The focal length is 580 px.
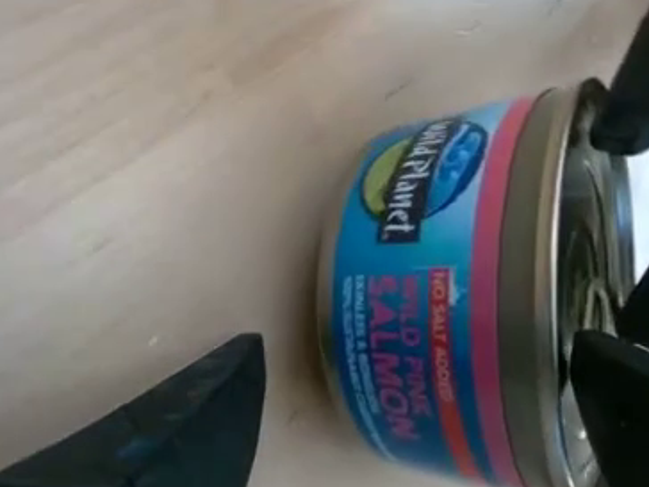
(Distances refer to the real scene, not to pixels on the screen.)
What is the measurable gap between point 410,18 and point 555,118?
66 mm

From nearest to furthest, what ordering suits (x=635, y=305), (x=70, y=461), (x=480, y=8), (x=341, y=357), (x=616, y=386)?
1. (x=70, y=461)
2. (x=616, y=386)
3. (x=341, y=357)
4. (x=635, y=305)
5. (x=480, y=8)

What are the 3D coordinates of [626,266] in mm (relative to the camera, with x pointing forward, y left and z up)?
(150, -81, -6)

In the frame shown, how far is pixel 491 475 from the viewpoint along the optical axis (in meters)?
0.106

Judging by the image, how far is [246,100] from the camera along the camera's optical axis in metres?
0.120

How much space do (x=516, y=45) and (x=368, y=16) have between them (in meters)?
0.075

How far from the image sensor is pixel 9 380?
0.291ft

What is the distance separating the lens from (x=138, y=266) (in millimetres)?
103

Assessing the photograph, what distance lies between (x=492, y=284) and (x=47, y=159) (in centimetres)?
7.4

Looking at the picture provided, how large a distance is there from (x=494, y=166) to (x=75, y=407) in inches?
3.24

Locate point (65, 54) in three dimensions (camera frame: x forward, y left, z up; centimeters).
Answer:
(9.6, 4.1, 3.0)

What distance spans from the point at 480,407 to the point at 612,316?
0.062 meters

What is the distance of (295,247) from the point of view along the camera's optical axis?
0.417ft

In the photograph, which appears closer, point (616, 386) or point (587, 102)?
point (616, 386)

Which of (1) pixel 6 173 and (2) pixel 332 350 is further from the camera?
(2) pixel 332 350

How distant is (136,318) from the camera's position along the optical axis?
0.336 ft

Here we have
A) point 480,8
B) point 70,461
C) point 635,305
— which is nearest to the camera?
point 70,461

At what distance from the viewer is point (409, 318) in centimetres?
10.6

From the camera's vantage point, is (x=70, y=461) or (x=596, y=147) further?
(x=596, y=147)

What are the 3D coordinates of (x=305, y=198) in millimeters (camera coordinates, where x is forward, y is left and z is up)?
(130, 4, 10)

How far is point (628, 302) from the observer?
0.149 meters

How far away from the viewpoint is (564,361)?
102mm

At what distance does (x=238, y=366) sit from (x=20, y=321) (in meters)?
0.033
